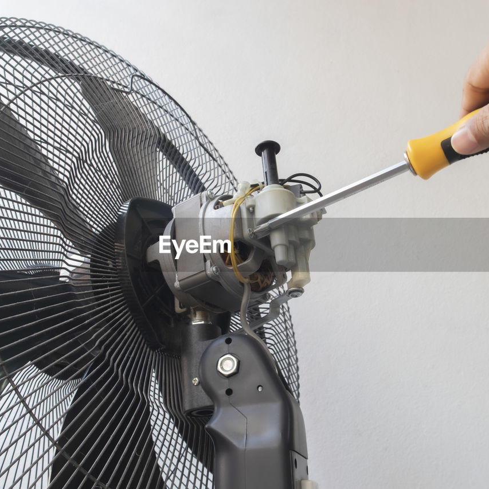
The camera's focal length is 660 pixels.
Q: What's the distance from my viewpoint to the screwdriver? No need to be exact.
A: Roughly 38 centimeters.
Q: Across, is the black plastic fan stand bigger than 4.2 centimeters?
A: yes
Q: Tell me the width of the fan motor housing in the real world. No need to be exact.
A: Close to 9 centimeters.
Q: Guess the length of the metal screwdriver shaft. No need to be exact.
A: I'd say 10 centimeters.
